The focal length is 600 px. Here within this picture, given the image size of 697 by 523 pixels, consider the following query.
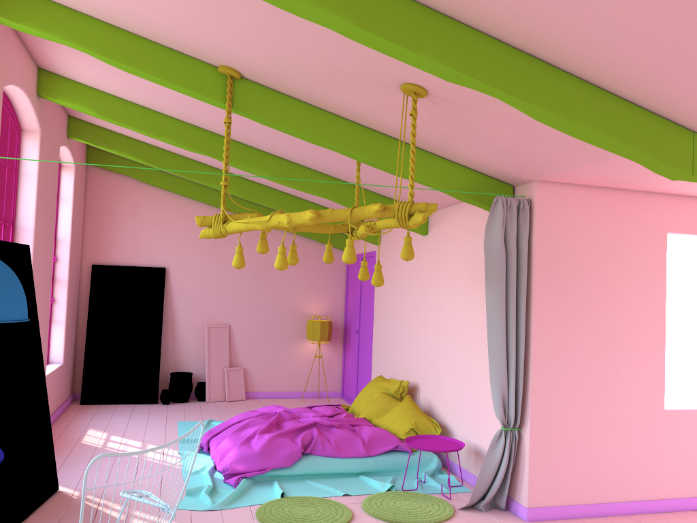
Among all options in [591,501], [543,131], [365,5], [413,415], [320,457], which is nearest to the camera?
[365,5]

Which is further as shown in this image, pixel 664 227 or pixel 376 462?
pixel 376 462

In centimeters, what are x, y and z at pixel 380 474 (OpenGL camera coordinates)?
(33, -215, -631)

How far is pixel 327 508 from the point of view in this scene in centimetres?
519

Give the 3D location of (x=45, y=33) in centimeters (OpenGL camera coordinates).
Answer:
(-228, 177, -454)

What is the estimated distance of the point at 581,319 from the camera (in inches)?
211

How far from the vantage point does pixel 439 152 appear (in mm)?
5297

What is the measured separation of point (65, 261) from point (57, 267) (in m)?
0.13

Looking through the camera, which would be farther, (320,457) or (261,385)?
(261,385)

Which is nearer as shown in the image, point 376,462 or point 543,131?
point 543,131

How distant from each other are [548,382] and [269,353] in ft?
20.4

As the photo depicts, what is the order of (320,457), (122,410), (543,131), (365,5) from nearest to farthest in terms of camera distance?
(365,5)
(543,131)
(320,457)
(122,410)

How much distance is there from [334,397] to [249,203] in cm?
377

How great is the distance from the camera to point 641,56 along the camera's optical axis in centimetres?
306

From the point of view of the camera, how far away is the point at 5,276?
258 cm

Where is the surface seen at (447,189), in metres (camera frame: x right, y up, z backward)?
(0.89, 0.71, -5.40)

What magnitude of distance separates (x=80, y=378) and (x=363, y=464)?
571 centimetres

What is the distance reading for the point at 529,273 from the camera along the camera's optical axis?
5293 millimetres

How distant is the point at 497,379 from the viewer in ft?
17.2

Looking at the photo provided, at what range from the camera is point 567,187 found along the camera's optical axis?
5.36 metres

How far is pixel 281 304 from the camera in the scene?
10.7 m

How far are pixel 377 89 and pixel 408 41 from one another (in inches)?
49.5

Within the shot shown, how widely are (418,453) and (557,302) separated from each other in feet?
7.66
